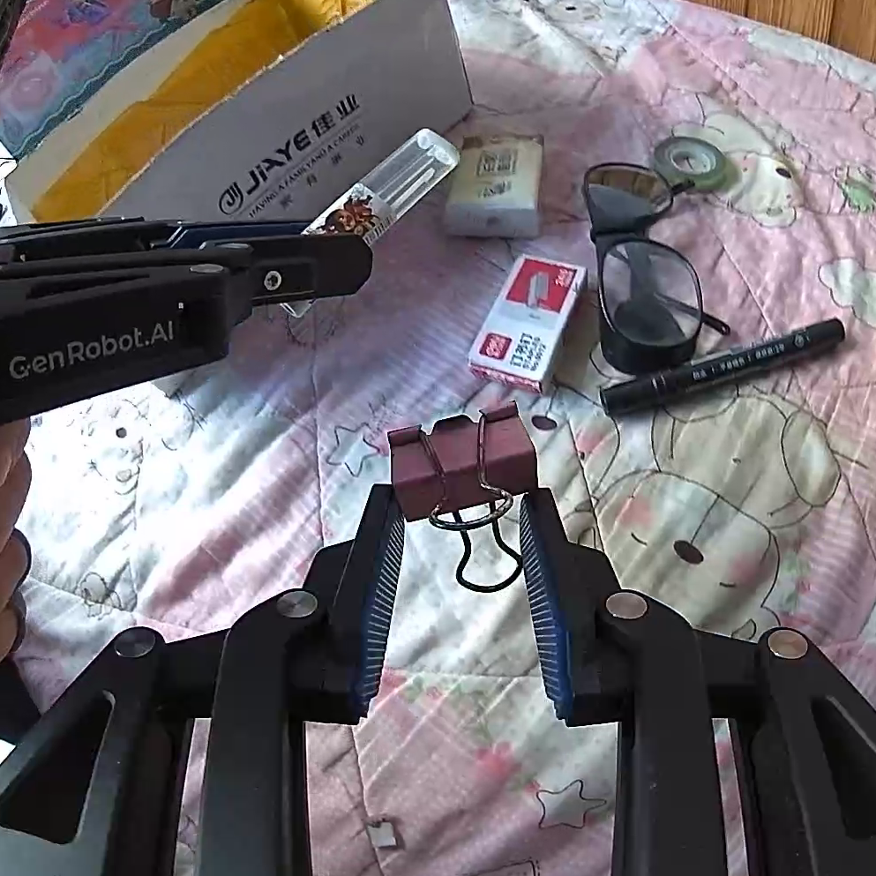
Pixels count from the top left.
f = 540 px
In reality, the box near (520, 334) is 0.04 m wide.
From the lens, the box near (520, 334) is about 0.25 m away.
